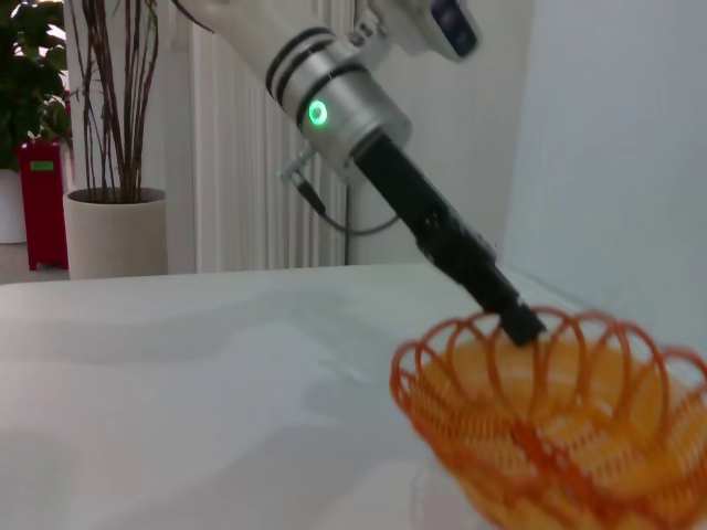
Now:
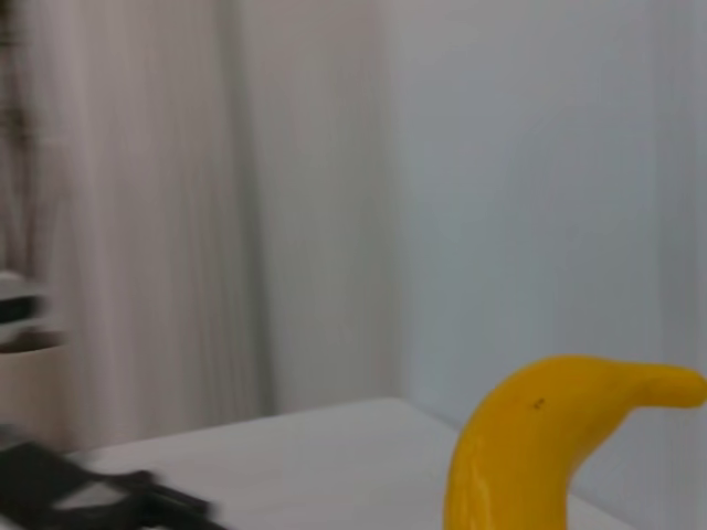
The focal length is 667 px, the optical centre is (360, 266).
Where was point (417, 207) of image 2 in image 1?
[569, 61]
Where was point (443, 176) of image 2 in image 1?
[607, 25]
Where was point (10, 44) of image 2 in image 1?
out of view
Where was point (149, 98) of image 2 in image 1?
out of view
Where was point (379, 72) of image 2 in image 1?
out of view
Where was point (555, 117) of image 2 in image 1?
out of view
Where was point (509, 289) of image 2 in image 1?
[667, 151]
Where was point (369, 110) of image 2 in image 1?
out of view
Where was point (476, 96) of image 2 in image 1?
out of view
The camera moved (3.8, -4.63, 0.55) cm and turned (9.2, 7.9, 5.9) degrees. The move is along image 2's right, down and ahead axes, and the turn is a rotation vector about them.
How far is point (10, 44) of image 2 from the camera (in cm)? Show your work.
Same point in image 1: out of view, so can't triangulate
Depth by eye: about 160.3 cm
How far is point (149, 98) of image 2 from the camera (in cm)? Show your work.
Same point in image 1: out of view, so can't triangulate
Depth by eye: about 138.6 cm
